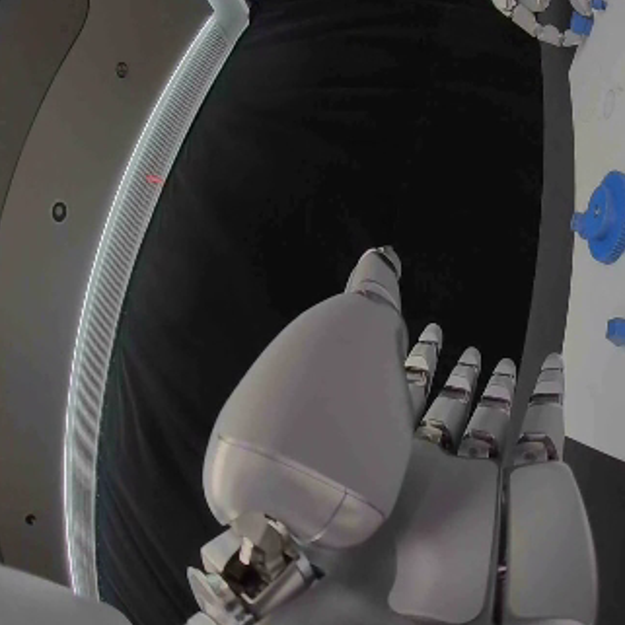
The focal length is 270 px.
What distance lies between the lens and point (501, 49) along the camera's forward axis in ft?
1.70

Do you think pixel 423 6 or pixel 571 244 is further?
pixel 423 6

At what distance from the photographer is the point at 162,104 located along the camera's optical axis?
3.579 feet

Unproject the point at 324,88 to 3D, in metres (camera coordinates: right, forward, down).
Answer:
(0.019, 0.802, -0.632)

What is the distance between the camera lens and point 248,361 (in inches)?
30.50

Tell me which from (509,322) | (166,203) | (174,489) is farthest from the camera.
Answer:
(166,203)

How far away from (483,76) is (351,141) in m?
0.45

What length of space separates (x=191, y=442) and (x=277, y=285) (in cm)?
54.0

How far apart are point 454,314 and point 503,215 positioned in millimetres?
233

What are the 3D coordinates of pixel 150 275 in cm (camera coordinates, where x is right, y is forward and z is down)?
(-75.5, 111.8, -11.8)

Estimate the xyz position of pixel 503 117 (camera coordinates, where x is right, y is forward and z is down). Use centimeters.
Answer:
(50.6, 50.7, -42.3)

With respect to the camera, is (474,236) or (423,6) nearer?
(474,236)

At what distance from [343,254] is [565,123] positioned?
21.43 inches

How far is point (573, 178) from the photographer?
0.18 m

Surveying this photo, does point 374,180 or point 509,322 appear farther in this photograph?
point 374,180

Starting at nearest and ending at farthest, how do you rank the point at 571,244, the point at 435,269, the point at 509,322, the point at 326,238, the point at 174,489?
the point at 571,244 → the point at 509,322 → the point at 435,269 → the point at 326,238 → the point at 174,489

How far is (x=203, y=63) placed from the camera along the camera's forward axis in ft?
3.74

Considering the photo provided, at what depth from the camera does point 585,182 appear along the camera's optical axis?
0.507 feet

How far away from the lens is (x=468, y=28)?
576 mm

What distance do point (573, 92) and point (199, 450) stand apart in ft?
3.71

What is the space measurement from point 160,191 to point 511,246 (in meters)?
1.50

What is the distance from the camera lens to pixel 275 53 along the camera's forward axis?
98.3 centimetres

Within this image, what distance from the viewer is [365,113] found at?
0.71 meters
